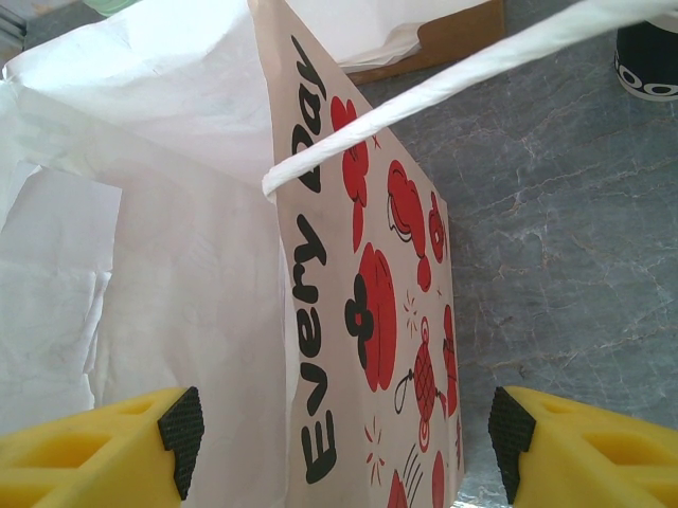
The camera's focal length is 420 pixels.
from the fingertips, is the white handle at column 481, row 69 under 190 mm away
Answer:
Yep
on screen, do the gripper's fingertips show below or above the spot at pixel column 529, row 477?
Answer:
Above
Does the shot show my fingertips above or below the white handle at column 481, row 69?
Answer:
Below
